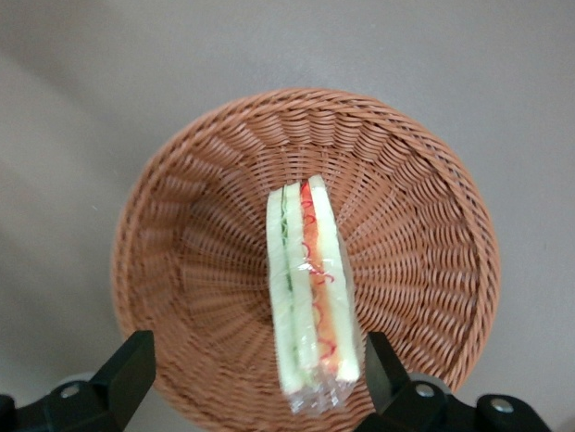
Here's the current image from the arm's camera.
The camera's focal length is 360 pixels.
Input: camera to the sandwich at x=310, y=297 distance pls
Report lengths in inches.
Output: 8.6
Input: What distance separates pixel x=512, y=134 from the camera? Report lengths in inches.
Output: 11.8
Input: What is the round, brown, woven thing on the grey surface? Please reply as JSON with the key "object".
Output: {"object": "wicker basket"}
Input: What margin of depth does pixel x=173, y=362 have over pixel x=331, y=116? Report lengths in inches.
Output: 1.6
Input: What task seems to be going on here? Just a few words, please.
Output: Picking up or placing wrapped food
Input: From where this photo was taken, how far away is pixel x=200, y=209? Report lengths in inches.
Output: 12.1
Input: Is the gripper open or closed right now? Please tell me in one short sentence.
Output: The gripper is open.
